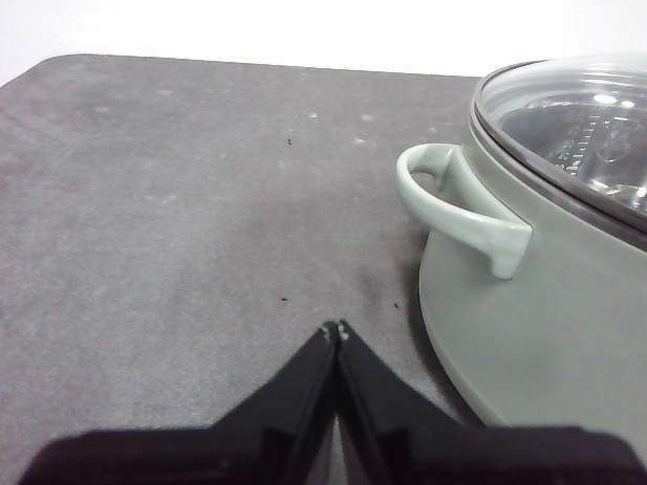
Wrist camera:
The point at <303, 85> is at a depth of 66.7 centimeters.
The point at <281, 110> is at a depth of 58.1 centimeters.
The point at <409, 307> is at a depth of 31.1 centimeters.
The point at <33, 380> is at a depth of 24.9 centimeters.
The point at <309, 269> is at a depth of 33.5 centimeters.
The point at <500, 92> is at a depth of 25.9 centimeters.
